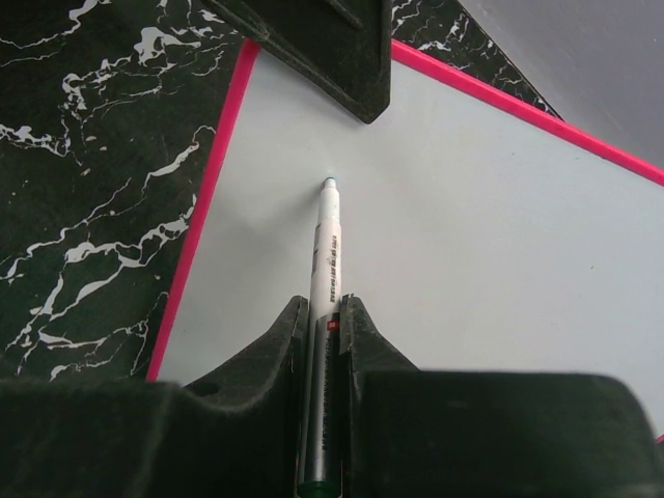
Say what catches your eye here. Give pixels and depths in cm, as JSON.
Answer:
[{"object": "whiteboard", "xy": [531, 239], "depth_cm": 22.4}, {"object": "white marker", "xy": [328, 249], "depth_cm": 15.5}]

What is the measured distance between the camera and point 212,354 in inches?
10.14

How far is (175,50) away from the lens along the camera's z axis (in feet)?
1.332

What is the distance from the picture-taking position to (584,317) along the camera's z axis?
266 millimetres

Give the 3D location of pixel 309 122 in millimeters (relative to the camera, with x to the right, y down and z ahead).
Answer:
(-9, -49, 177)

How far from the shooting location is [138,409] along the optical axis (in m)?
0.034

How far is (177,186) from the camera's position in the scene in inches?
14.99

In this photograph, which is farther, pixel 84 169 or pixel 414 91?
pixel 84 169

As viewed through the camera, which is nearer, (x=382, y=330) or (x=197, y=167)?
(x=382, y=330)

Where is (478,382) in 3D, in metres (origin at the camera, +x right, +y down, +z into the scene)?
(0.011, 0.010, 0.033)

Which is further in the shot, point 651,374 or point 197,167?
point 197,167

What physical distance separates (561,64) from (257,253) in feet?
1.769

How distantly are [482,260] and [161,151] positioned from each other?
0.924ft

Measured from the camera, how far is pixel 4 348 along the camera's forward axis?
313mm

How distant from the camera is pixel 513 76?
575 mm

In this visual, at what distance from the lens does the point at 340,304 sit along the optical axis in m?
0.139

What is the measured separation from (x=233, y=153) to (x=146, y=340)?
8.70 inches

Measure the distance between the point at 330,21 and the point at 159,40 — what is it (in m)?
0.318
